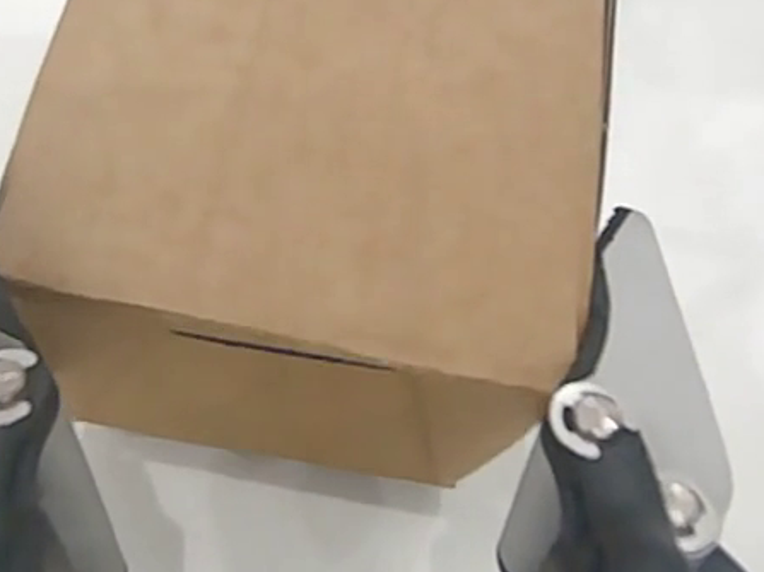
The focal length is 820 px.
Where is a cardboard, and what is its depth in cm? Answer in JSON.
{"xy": [296, 205], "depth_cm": 10.7}
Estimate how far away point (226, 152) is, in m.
0.110
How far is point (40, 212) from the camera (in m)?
0.104
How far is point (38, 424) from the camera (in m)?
0.089
